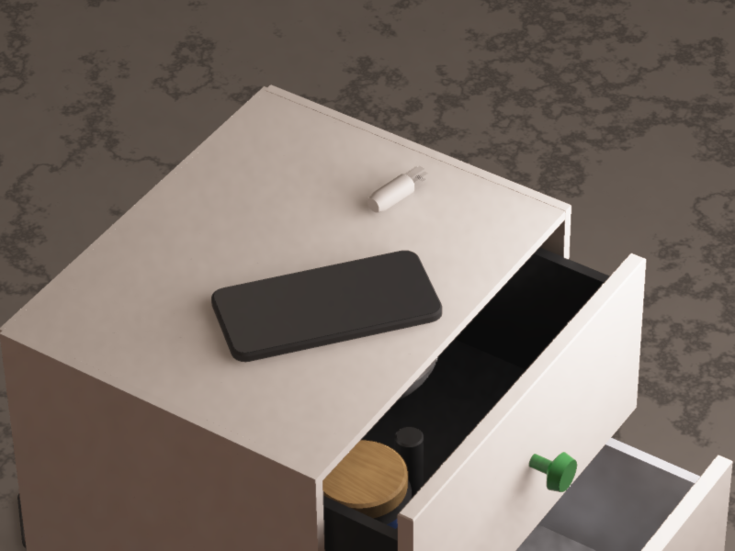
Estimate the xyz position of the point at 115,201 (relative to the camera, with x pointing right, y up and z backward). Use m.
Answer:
(-0.257, 0.075, -3.112)

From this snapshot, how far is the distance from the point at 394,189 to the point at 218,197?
125 millimetres

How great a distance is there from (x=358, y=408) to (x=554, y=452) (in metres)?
0.17

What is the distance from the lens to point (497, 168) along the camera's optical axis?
3.15 meters

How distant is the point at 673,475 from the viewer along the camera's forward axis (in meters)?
2.20

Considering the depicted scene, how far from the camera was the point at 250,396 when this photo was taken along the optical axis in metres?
1.99

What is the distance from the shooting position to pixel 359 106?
10.580 ft

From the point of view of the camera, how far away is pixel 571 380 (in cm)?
206.9

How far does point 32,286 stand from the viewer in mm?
3017

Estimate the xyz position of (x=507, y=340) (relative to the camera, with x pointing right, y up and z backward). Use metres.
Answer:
(0.102, -0.047, -2.222)

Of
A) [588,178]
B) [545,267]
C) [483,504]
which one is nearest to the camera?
[483,504]

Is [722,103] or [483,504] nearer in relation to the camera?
[483,504]

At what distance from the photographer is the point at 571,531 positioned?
2.31 meters

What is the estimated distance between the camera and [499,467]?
2013 millimetres

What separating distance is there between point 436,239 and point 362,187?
0.08 m

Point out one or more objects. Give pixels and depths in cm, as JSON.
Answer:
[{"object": "plug", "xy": [397, 189], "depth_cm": 212.9}, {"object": "cylinder", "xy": [412, 455], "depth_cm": 210.9}]

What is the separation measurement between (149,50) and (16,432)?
4.108ft

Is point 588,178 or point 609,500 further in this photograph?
point 588,178
